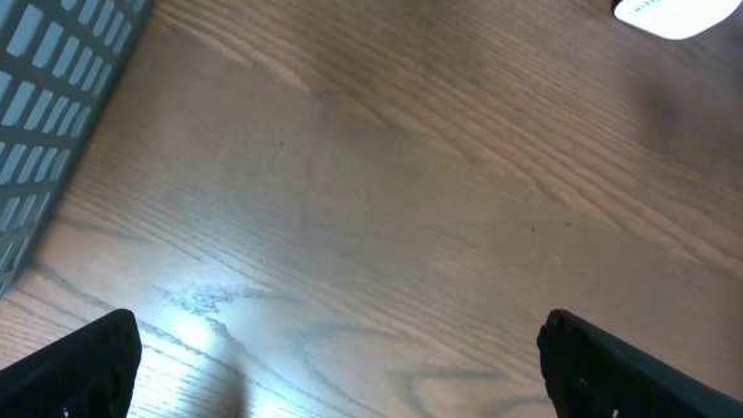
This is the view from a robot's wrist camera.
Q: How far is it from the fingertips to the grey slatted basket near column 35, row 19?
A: 23.0 centimeters
